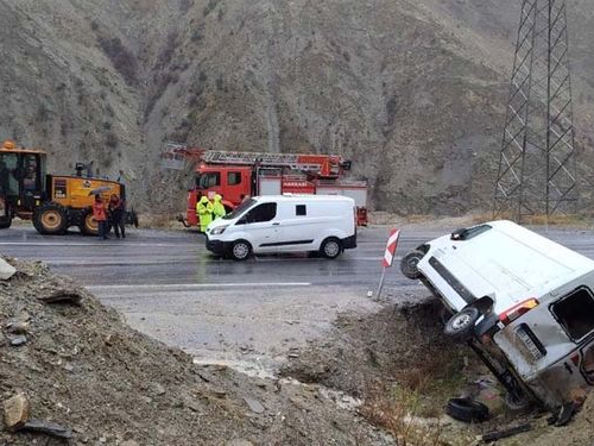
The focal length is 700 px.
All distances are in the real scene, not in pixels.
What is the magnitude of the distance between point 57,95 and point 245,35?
15190 millimetres

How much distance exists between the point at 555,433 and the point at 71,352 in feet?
17.6

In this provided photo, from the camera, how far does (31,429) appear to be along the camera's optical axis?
464cm

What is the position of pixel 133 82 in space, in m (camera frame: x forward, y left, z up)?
(51.99, 12.26, 10.52)

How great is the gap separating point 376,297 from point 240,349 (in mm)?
4240

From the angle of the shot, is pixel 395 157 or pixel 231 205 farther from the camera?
pixel 395 157

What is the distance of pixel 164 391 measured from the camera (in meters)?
5.94

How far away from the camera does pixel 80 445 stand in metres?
4.77

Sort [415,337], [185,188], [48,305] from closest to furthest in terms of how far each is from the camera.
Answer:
[48,305], [415,337], [185,188]

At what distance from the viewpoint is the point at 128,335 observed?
6.68m

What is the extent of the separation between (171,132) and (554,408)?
41858 millimetres

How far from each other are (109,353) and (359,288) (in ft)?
28.0

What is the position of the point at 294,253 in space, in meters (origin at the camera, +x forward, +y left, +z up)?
(19.13, 0.08, -0.85)

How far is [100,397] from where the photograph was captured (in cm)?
532

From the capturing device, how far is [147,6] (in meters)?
58.9

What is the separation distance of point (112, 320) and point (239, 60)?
151 ft

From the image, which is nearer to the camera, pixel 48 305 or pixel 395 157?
pixel 48 305

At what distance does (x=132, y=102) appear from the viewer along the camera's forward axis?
50.2 meters

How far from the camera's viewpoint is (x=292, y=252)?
18.6 meters

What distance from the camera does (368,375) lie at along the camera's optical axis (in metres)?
9.97

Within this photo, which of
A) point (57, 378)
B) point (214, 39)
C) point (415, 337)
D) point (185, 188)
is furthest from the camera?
point (214, 39)

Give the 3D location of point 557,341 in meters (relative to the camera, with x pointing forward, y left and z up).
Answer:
(8.60, -3.19, -1.46)

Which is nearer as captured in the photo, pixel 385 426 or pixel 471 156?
pixel 385 426
